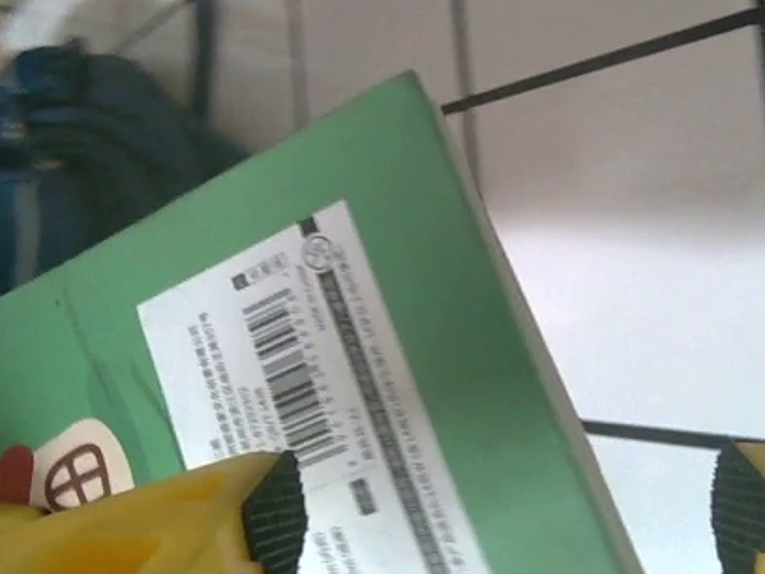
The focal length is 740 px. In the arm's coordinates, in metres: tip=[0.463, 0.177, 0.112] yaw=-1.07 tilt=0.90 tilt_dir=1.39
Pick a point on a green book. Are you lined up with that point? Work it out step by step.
Green book: at (323, 304)
Going straight down, the gripper lands at: (532, 479)
Offset right in the picture ≈ -0.026 m
Offset up in the picture ≈ 0.022 m
Picture right, in the arm's axes = (cos(yaw), sin(yaw)) = (cos(-1.07), sin(-1.07)) = (0.480, -0.877)
Picture up, in the arm's axes = (-sin(yaw), cos(yaw)) = (0.877, 0.480)
Move = offset right · picture right + offset up · picture up = -0.026 · (0.480, -0.877) + 0.022 · (0.877, 0.480) = (0.007, 0.033) m
New position = tip + move = (0.463, 0.177) + (0.007, 0.033) = (0.470, 0.210) m
Distance to move = √(0.007² + 0.033²) = 0.034 m
Lined up (within 0.02 m)? 0.034 ≥ 0.02, so no
